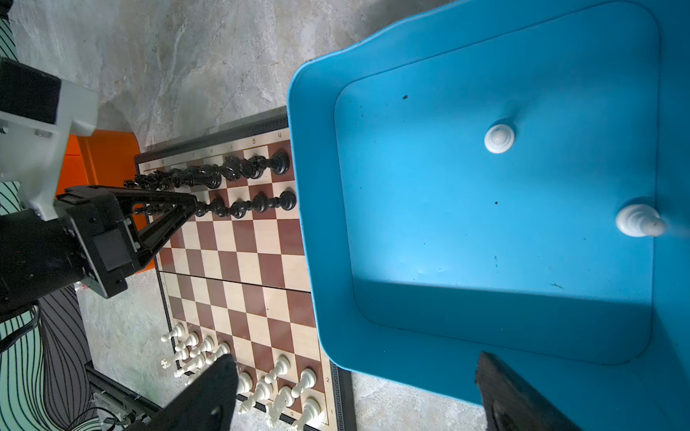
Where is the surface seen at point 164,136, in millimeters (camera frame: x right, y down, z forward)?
(-225, -92, 340)

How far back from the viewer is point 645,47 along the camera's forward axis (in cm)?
12.1

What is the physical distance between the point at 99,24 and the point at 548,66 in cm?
53.2

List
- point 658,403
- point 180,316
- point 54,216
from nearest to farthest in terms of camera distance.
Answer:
point 658,403, point 54,216, point 180,316

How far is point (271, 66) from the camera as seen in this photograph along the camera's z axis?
24.1 cm

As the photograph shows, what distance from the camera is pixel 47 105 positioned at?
0.589 ft

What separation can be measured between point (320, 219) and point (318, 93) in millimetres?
81

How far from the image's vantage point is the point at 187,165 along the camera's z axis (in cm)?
29.9

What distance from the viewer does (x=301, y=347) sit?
0.25m

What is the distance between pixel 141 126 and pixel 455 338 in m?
0.44

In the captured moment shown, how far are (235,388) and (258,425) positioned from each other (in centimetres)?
31.4

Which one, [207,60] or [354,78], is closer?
[354,78]

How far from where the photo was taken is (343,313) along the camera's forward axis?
0.21 meters

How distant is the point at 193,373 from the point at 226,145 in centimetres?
30.1

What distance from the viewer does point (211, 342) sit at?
0.33 metres

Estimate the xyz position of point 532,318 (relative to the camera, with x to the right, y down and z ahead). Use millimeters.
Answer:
(119, 61, 162)

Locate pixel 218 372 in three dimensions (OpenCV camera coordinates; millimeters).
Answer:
(-40, 47, 85)

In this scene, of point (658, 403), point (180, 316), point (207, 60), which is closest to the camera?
point (658, 403)

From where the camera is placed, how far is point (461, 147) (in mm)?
169

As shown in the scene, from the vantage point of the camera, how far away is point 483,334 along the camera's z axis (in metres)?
0.18

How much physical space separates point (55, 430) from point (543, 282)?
0.97 metres

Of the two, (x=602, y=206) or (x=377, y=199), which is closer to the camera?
(x=602, y=206)
